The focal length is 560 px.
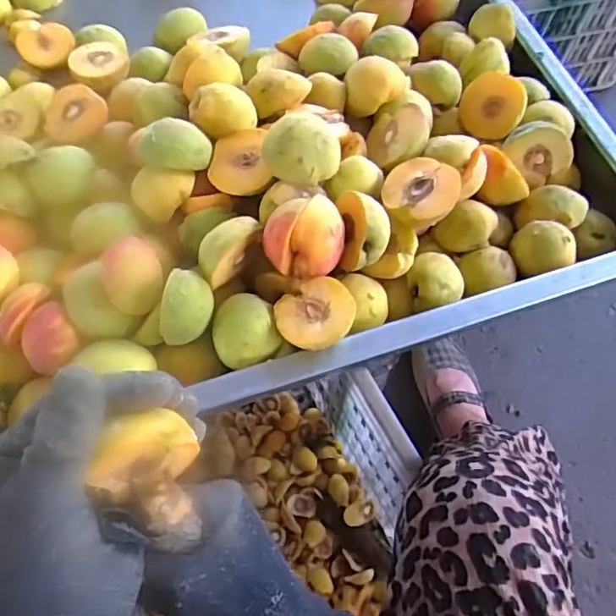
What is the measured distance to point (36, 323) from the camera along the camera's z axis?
41.8cm

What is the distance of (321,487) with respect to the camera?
791mm

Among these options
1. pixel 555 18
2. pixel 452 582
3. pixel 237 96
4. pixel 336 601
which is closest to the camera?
pixel 452 582

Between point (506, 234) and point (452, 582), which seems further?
point (506, 234)

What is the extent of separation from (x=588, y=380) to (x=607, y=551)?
26.0cm

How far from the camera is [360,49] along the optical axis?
586 mm

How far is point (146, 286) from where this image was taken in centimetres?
42.0

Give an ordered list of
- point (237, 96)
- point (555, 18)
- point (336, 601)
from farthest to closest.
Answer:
1. point (555, 18)
2. point (336, 601)
3. point (237, 96)

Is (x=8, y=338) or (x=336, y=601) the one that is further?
(x=336, y=601)

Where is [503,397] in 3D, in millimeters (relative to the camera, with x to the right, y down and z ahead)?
(318, 146, 908)

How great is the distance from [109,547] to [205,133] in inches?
13.67

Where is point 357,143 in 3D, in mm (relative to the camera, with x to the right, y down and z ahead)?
(44, -147, 496)

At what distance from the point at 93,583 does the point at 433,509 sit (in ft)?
0.812

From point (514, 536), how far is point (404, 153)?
12.29 inches

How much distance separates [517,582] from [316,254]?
26.1 centimetres

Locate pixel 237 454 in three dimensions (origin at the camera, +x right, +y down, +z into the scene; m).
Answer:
(-0.103, 0.214, 0.813)

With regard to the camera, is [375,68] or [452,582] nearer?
[452,582]

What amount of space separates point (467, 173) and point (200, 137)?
225 mm

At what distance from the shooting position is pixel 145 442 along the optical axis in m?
0.268

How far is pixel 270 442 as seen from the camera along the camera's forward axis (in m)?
0.825

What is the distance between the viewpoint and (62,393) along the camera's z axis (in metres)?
0.250

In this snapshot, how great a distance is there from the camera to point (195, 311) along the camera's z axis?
412 mm

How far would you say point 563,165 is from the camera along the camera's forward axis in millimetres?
522
